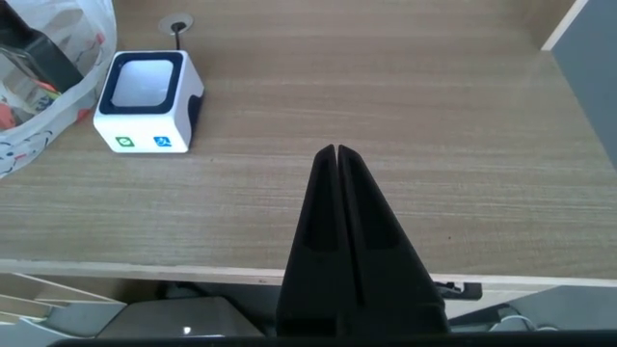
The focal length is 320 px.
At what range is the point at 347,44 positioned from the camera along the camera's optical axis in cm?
50.5

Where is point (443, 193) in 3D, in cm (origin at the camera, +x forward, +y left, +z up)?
(36.6, -15.7, -2.5)

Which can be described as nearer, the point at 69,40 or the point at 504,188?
the point at 504,188

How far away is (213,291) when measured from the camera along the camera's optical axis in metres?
0.985

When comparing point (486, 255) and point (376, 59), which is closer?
point (486, 255)

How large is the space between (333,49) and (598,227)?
415 millimetres

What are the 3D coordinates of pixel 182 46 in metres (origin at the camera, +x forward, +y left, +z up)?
(0.505, 0.207, 0.204)

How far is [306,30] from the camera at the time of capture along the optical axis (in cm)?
52.6

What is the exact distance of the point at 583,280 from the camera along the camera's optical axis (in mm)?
326

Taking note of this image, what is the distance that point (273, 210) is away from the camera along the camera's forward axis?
352 mm

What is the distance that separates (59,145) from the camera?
40.3 centimetres

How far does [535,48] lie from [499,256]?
0.371 m

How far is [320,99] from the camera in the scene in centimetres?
44.1

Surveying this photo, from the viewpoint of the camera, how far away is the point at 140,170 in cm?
38.1

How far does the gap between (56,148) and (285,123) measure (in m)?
0.299

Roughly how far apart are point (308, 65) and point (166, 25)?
26.8cm

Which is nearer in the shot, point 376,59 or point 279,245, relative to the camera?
point 279,245

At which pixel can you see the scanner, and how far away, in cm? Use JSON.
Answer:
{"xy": [145, 101], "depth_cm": 35.8}
